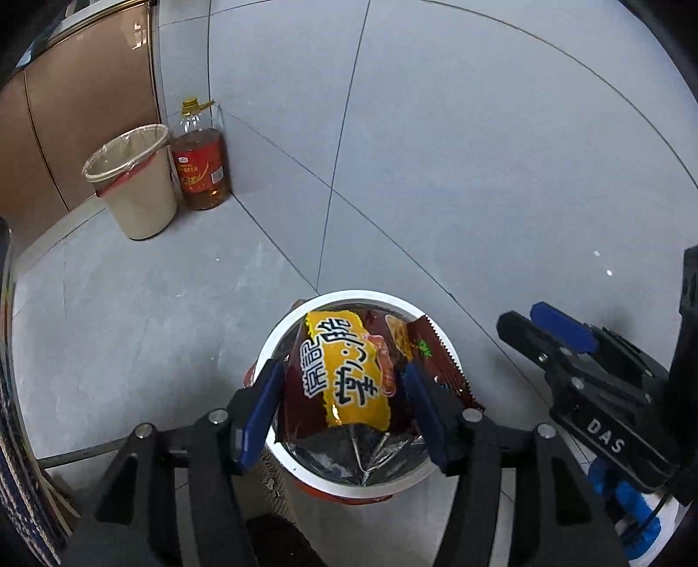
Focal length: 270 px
**What is the depth separation between the spot at column 388, row 382 and the grey tiled floor seen at column 480, row 175, the farther of the two? Tell me briefly. If something is missing from the image, reply "N/A".**
106 mm behind.

**What's the straight distance from the spot at column 494, row 152 over to the round trash bin seen at column 286, row 332? Tell me briefly. If something is missing from the image, reply "N/A".**
The distance is about 288 mm.

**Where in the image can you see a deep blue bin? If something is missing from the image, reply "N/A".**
N/A

